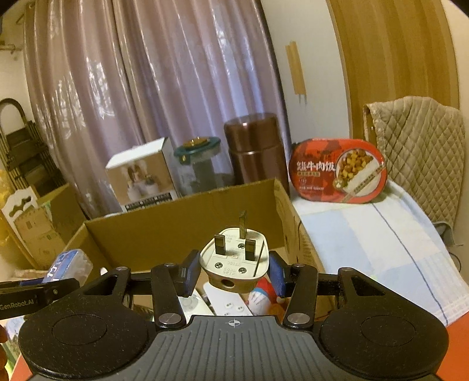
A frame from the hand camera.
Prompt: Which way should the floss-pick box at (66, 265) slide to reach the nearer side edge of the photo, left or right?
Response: left

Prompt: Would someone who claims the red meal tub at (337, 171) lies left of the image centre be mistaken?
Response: yes

